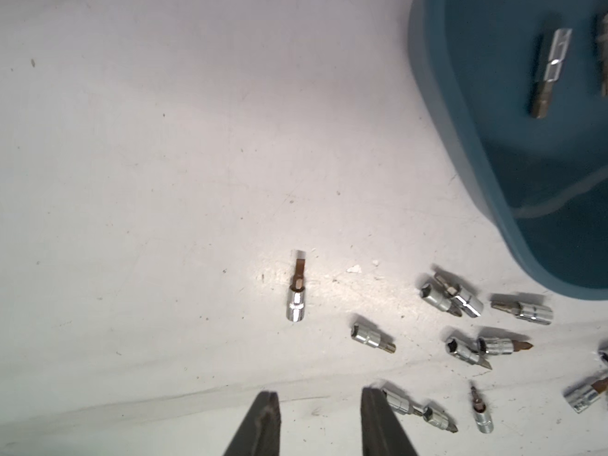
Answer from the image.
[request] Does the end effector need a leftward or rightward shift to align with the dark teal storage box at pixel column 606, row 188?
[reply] right
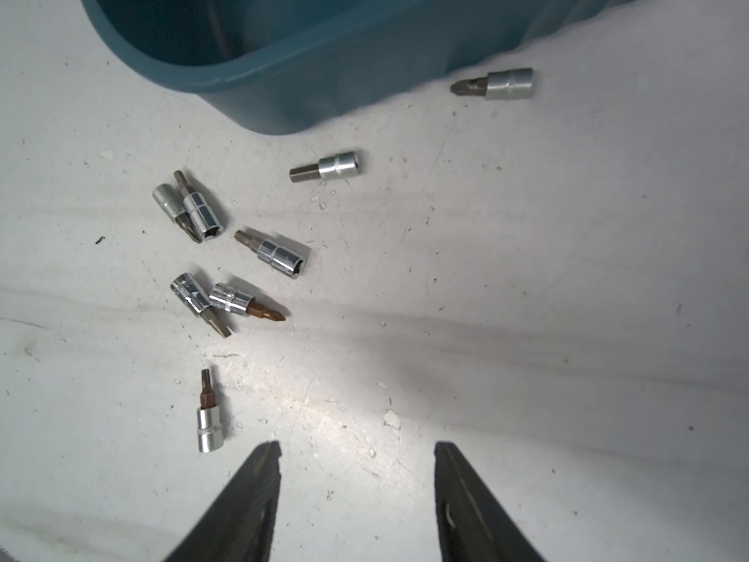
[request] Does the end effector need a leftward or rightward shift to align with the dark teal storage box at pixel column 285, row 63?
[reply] left
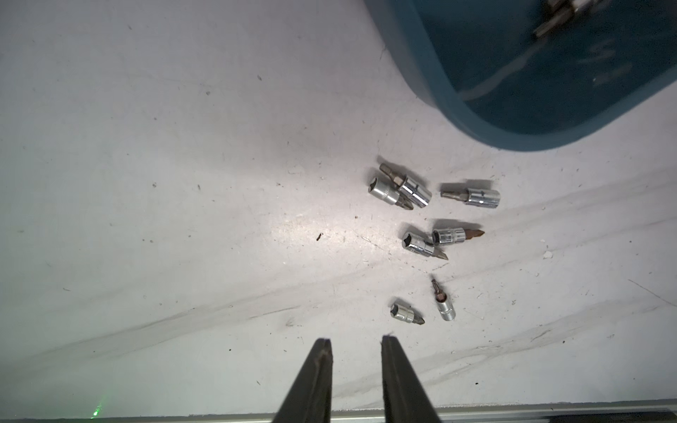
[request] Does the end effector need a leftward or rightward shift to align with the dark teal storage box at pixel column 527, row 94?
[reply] right
